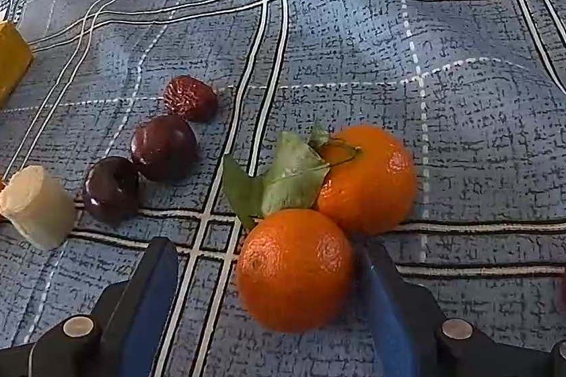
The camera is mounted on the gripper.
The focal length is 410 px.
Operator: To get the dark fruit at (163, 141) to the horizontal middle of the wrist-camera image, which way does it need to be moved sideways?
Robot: Right
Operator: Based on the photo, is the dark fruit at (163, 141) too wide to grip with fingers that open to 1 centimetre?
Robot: Yes
